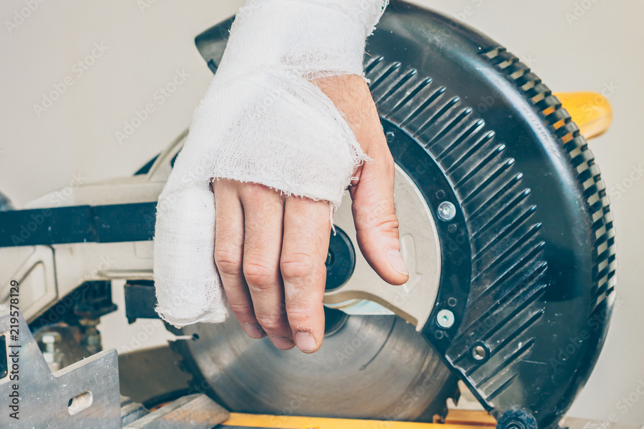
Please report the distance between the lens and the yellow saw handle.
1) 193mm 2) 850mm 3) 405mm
3)

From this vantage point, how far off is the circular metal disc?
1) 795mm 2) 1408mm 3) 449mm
3)

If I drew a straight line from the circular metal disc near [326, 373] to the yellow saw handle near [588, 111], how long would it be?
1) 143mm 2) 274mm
2)

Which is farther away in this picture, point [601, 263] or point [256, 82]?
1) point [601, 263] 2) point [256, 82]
1)

